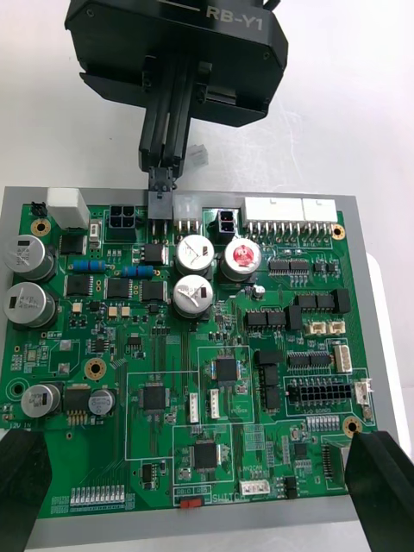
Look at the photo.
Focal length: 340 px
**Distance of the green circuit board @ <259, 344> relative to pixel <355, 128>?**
Roughly 37cm in a straight line.

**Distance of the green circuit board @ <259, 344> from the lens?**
16cm, roughly.

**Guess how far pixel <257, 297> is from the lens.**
Estimated at 17cm.

